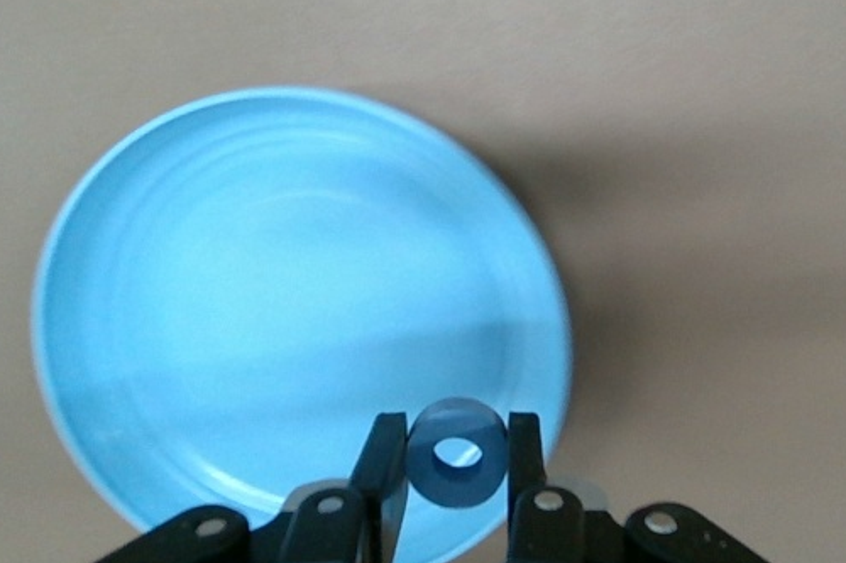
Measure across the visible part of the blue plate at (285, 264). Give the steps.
Real span ~ 19.3 cm
Edges: (36, 359), (539, 237)
Span in the image = sqrt((539 - 36)**2 + (359 - 237)**2) = 518 px
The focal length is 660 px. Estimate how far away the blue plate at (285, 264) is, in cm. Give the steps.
Distance from the camera = focal length * real span / span in the image = 660 * 19.3 / 518 = 24.6 cm
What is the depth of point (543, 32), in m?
0.24
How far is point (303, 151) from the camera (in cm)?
24.1
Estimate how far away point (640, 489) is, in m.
0.27
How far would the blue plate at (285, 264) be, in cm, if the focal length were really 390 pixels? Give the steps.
Distance from the camera = focal length * real span / span in the image = 390 * 19.3 / 518 = 14.5 cm
